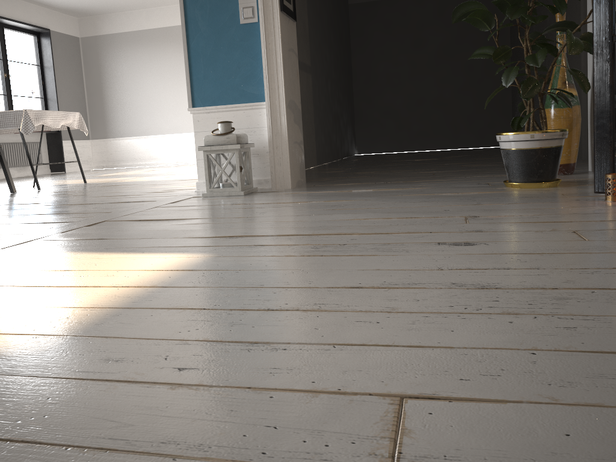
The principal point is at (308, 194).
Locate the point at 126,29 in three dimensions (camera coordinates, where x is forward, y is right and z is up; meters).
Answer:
(10.31, -3.53, 3.19)

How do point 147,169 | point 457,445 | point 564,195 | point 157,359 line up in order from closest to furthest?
point 457,445, point 157,359, point 564,195, point 147,169

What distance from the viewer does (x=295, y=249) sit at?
63.1 inches

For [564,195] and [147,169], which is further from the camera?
[147,169]

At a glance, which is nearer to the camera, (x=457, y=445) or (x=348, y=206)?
(x=457, y=445)

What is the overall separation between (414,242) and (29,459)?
120cm

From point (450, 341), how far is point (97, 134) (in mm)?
10954

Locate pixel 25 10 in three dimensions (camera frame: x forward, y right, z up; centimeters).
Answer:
(918, -487, 318)

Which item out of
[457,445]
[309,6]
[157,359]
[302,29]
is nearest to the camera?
[457,445]

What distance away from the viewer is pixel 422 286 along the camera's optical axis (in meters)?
1.13

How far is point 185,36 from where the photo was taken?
12.1ft

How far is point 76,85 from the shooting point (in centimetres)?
1042

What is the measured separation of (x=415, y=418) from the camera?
61 cm

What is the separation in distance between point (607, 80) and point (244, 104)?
2.19m

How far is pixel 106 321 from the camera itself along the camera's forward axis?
3.39 ft

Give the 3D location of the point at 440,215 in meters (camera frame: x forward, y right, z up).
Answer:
(2.04, 0.51, -0.08)

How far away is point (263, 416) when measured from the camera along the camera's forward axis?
25.1 inches

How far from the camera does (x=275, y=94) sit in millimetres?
3552

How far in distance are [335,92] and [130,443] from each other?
7.38 meters

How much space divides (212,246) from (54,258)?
503mm

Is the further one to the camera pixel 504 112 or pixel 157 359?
pixel 504 112

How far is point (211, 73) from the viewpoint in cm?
368

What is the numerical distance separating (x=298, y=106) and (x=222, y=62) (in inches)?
24.2
